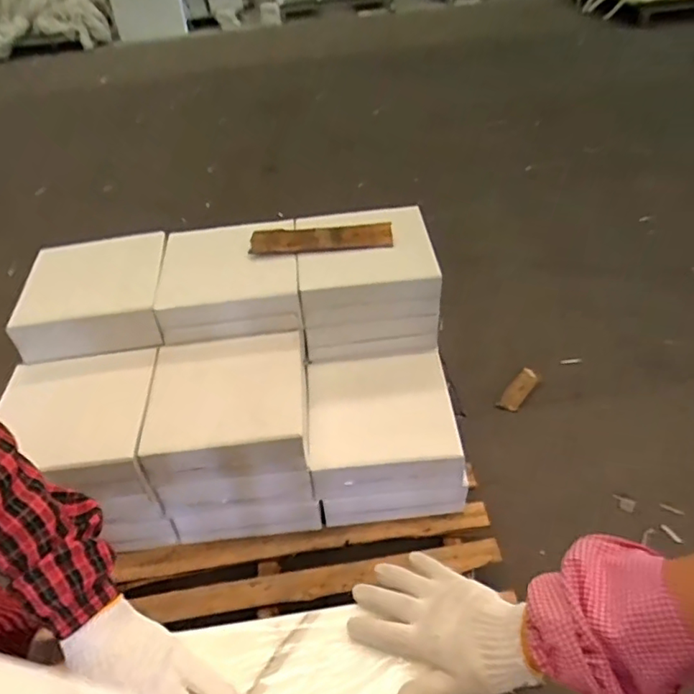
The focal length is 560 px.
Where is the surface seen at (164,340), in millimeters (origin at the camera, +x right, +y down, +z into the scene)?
(-431, -16, 1332)

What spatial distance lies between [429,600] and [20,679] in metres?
0.337

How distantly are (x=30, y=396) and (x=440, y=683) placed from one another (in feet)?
3.546

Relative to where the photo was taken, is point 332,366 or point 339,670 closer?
point 339,670

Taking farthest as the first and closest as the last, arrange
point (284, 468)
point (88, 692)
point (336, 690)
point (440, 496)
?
point (440, 496) → point (284, 468) → point (336, 690) → point (88, 692)

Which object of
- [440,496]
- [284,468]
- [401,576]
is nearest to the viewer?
[401,576]

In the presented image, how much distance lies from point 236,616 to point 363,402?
534mm

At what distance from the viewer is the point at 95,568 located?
0.520 metres

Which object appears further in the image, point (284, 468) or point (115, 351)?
point (115, 351)

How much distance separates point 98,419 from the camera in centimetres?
115.8

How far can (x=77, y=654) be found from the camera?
50.3 centimetres

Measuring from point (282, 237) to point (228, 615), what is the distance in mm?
851

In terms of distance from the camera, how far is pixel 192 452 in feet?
3.553

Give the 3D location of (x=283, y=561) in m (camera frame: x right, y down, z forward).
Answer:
(-0.145, 0.490, 1.289)

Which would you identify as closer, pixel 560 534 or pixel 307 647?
pixel 307 647

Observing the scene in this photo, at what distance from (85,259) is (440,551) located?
110.6cm

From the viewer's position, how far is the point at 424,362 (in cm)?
135.6

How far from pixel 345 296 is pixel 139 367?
519mm

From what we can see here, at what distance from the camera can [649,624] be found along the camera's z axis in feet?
1.291

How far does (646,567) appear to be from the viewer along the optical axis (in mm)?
428

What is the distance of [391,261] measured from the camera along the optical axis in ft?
4.494

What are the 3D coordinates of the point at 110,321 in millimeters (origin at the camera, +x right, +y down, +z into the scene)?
(-543, -59, 1296)

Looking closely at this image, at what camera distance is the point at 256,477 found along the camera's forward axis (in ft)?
3.754
